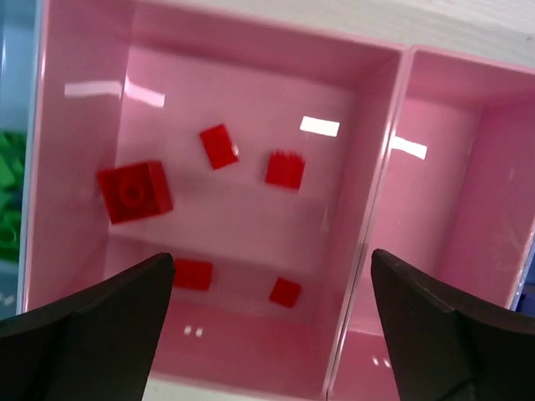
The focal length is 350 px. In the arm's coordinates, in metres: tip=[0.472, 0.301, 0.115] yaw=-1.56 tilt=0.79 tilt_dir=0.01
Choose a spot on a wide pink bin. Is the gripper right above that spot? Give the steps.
Wide pink bin: pixel (137, 75)
Going straight down, the gripper lands at: (276, 234)
Error right in the image: about -0.081 m
Error up in the image: about 0.099 m
Image right, in the arm's axes = (cos(yaw), sin(yaw)) = (cos(-1.56), sin(-1.56)) = (0.011, -1.000)
Image up, in the arm's axes = (-sin(yaw), cos(yaw)) = (1.000, 0.011)
Move = error right * image right + error up * image up = -0.081 * (0.011, -1.000) + 0.099 * (1.000, 0.011) = (0.098, 0.082) m
New position = tip + move = (0.472, 0.301) + (0.098, 0.082) = (0.570, 0.383) m
Distance to move = sqrt(0.098^2 + 0.082^2) = 0.128 m
Lined up (within 0.02 m)? 0.128 >= 0.02, so no
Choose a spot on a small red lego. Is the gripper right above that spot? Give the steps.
Small red lego: pixel (136, 191)
Going straight down, the gripper lands at: (276, 234)
Error right in the image: about -0.079 m
Error up in the image: about 0.029 m
Image right, in the arm's axes = (cos(yaw), sin(yaw)) = (cos(-1.56), sin(-1.56)) = (0.011, -1.000)
Image up, in the arm's axes = (-sin(yaw), cos(yaw)) = (1.000, 0.011)
Move = error right * image right + error up * image up = -0.079 * (0.011, -1.000) + 0.029 * (1.000, 0.011) = (0.028, 0.079) m
New position = tip + move = (0.472, 0.301) + (0.028, 0.079) = (0.500, 0.380) m
Distance to move = sqrt(0.028^2 + 0.079^2) = 0.084 m
Lined up (within 0.02 m)? 0.084 >= 0.02, so no
